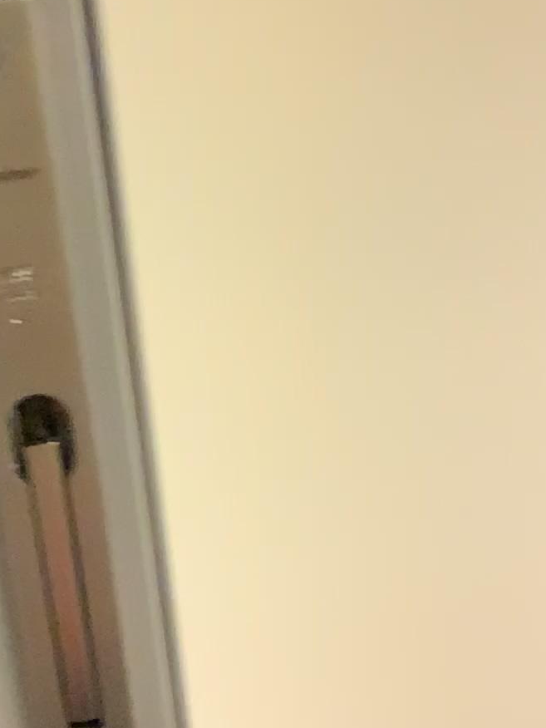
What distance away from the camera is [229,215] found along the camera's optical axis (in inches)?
47.7

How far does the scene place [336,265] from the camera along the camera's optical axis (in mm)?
1250

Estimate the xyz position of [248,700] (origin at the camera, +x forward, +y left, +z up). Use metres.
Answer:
(1.41, 0.03, -0.35)

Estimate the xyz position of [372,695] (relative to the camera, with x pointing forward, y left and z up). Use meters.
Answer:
(1.44, -0.11, -0.35)

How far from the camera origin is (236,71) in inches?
45.8

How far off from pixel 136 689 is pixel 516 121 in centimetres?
92

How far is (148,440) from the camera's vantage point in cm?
45

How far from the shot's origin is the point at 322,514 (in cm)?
135

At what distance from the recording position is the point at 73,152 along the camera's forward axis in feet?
1.15

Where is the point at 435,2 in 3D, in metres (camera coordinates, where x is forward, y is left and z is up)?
(1.18, -0.14, 0.32)

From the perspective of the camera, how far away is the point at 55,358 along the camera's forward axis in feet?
1.21

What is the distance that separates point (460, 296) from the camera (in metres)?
1.29

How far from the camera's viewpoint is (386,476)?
52.9 inches
